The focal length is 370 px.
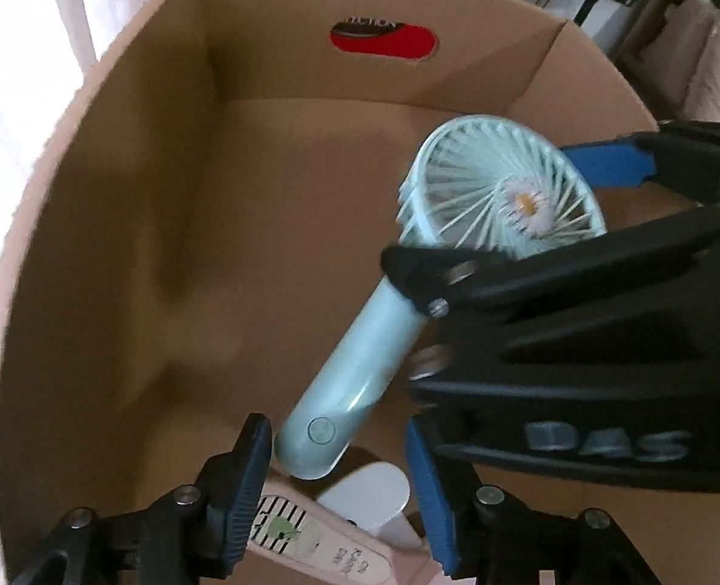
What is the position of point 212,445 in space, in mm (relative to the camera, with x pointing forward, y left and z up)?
(138, 62, -63)

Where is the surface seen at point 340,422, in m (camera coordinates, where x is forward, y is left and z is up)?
(0.117, 0.006, -0.043)

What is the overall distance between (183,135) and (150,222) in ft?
0.192

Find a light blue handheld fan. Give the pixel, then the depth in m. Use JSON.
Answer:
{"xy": [498, 194], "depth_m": 0.116}

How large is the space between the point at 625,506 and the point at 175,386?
0.740 ft

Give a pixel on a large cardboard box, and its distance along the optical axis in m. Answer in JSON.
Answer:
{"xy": [195, 194], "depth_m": 0.178}

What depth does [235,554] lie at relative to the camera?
0.061 m

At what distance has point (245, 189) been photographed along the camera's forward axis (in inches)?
7.51

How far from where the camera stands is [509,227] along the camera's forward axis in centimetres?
11.2

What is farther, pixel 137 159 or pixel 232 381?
pixel 232 381

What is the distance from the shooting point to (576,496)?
0.153 metres

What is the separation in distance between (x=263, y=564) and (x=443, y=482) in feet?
0.325

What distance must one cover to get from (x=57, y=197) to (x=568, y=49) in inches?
10.26

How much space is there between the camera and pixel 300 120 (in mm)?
219

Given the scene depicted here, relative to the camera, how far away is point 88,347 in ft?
0.260

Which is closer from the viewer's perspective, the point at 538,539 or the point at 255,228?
the point at 538,539

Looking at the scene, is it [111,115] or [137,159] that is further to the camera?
[137,159]

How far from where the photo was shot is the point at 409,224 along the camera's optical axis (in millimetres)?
116

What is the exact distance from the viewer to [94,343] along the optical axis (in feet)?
0.272
